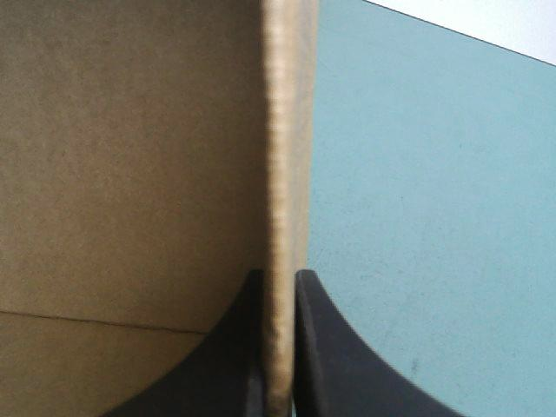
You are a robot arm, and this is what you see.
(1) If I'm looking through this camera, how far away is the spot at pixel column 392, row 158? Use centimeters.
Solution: The depth is 42.0 centimeters.
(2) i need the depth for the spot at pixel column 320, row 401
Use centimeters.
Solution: 6.3 centimeters, roughly.
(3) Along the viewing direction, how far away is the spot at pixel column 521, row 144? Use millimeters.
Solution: It's roughly 441 millimeters from the lens.
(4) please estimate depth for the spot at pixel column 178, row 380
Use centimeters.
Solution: 6.9 centimeters or so.
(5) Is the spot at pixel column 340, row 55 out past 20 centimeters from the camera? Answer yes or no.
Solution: Yes.
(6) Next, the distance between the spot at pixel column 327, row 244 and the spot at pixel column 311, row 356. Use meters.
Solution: I get 0.310 meters.
